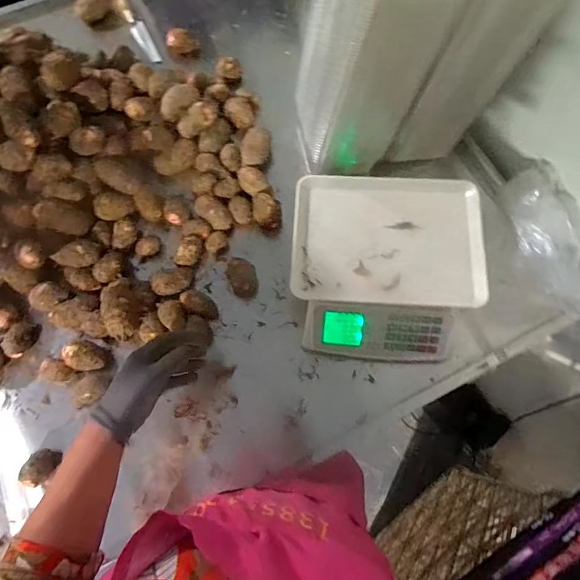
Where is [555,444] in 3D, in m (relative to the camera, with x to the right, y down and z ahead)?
(0.729, 0.424, 1.089)

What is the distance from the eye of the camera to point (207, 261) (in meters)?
0.681

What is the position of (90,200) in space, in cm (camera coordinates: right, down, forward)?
(-34.1, -15.2, 67.6)

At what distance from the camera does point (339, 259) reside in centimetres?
60.0

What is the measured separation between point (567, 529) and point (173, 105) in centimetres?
96.3

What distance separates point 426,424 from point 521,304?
2.676 feet

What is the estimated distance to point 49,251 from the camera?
0.640 meters

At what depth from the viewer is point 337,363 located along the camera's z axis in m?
0.631

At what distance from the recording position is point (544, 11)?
1.520 feet

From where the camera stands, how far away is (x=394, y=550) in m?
1.015

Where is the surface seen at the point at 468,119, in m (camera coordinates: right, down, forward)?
(0.289, -0.276, 0.641)

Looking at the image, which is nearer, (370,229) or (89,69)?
(370,229)

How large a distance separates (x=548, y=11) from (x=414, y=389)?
519mm

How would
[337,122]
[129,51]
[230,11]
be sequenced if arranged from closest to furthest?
[337,122]
[129,51]
[230,11]

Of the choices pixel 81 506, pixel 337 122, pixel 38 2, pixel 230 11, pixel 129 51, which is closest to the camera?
pixel 81 506

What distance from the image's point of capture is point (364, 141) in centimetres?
64.5

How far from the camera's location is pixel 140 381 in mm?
455

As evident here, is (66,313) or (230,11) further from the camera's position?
(230,11)

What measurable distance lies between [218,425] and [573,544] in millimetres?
566

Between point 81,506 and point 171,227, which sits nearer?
point 81,506

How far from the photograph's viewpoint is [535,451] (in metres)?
1.141

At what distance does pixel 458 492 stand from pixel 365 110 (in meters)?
1.024

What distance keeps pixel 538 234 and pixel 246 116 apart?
538mm
